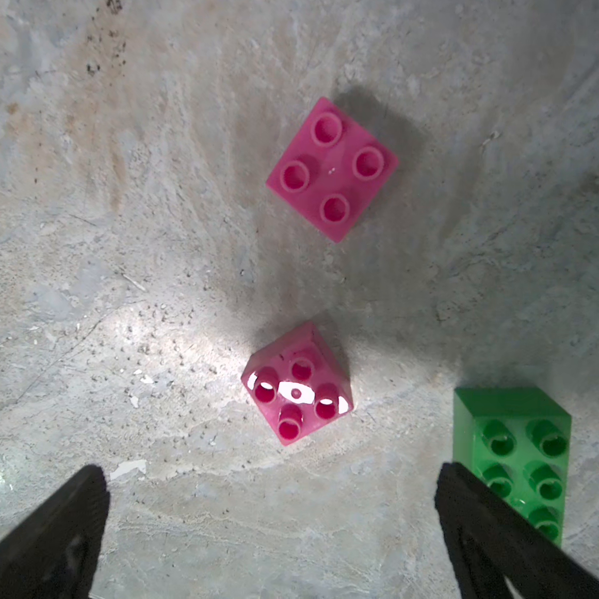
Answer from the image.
How far should you strafe to line up with the square pink plastic brick at pixel (335, 167)?
Options: 2.1 cm left | 2.1 cm right
Answer:
2.1 cm right
What forward distance along the tool axis separates the fingertips from the square pink plastic brick at pixel (335, 167)?
Options: 5.6 cm | 2.6 cm
Answer:
5.6 cm
